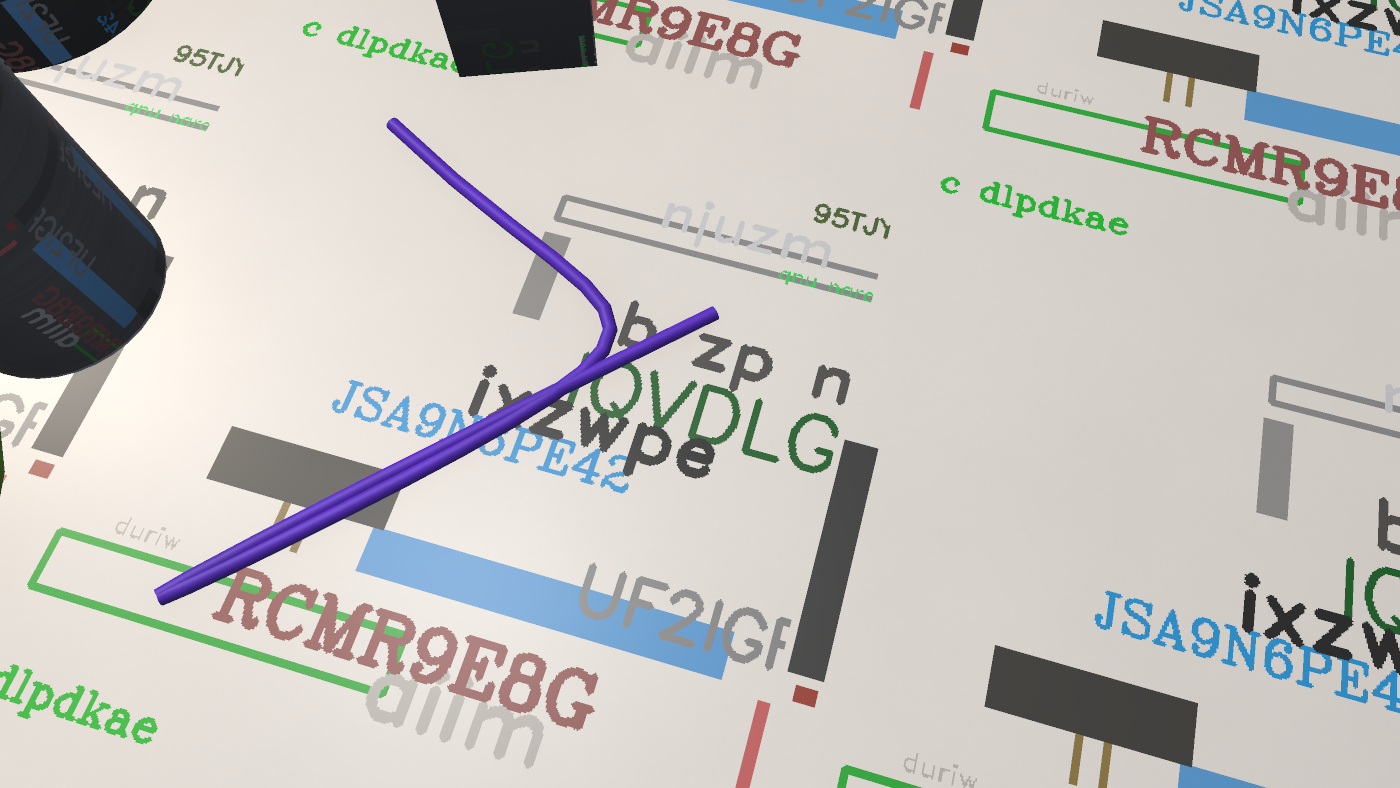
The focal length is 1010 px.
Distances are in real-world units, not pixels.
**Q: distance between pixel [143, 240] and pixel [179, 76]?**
That's roughly 6.7cm.

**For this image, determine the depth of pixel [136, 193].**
27.6cm, roughly.

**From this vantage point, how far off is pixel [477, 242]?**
About 27.1cm.

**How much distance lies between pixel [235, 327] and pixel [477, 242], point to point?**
Looks like 6.5cm.

